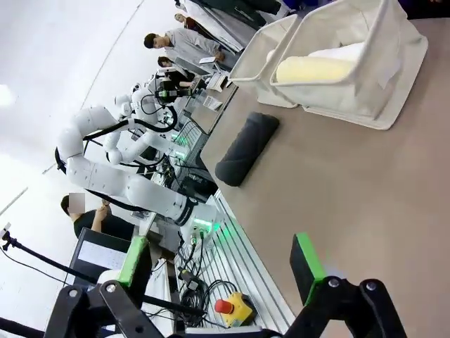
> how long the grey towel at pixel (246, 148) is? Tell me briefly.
About 213 millimetres.
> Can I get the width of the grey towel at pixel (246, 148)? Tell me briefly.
Just about 77 millimetres.
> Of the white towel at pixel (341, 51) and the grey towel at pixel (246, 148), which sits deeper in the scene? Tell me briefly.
I think the grey towel.
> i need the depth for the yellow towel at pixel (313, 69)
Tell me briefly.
Somewhere near 402 millimetres.
